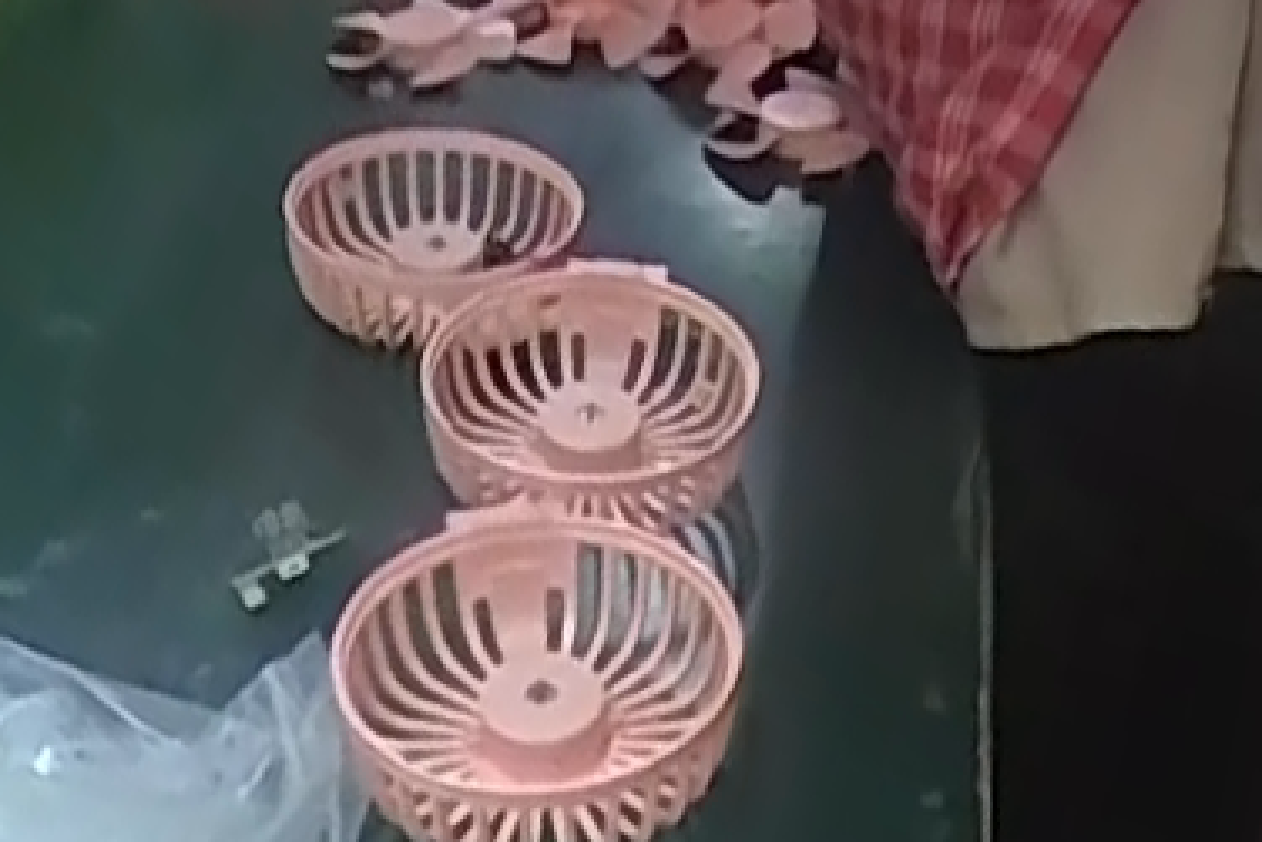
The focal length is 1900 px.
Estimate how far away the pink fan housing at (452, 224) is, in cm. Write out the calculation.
Edges: (281, 209), (585, 209)
Real span ≈ 9.5 cm
Span in pixels = 585 − 281 = 304 px
Depth = focal length × real span ÷ span in pixels = 1900 × 9.5 ÷ 304 = 59.4 cm
